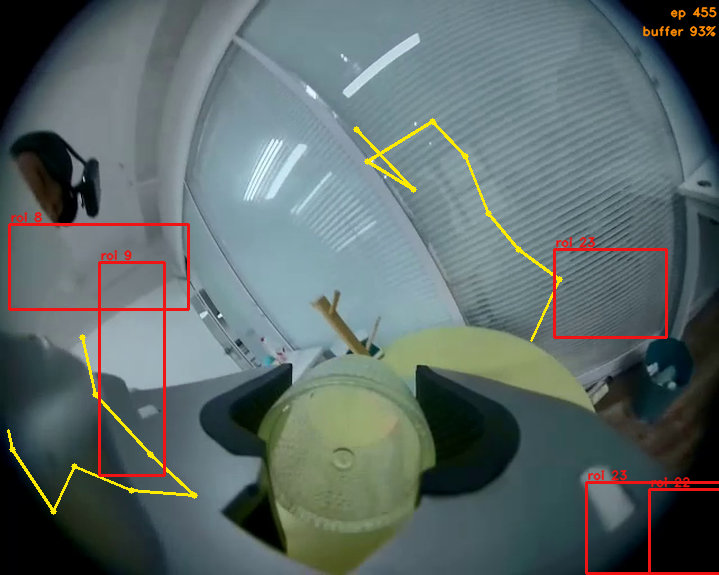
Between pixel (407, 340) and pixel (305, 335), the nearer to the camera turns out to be pixel (407, 340).
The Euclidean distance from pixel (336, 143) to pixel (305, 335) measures 965 mm.
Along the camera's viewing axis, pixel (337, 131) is 379 mm out.
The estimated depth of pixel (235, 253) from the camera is 910 mm.
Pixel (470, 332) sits 441 mm from the camera.
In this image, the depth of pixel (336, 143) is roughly 427 mm.
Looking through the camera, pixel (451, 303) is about 492 mm away.
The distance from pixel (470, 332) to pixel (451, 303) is 106 mm.
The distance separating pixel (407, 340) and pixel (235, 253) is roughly 1084 mm.
